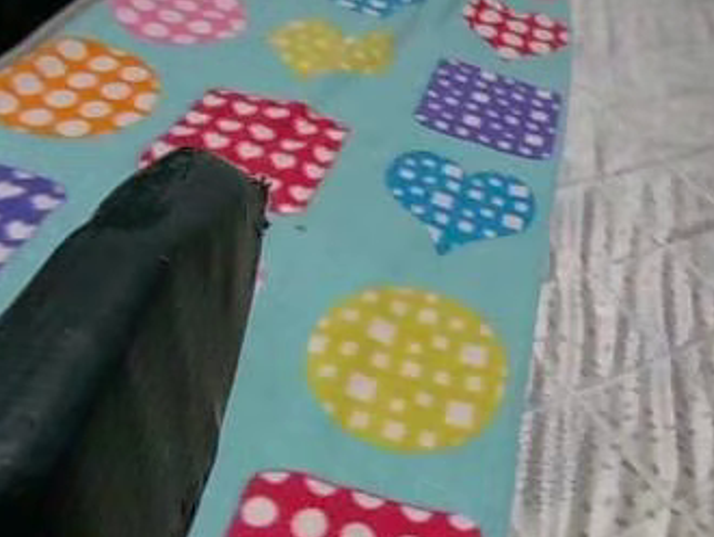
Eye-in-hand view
Seen from the camera, which is farther off, the point at 161,187 or the point at 548,347?
=> the point at 548,347
Seen from the camera, which is farther off, the point at 635,343 or the point at 641,16?
=> the point at 641,16
Seen from the camera, which is farther off, the point at 606,440 or the point at 57,265?
=> the point at 606,440
Along the viewing direction, how far away is the point at 390,535?
=> 490mm
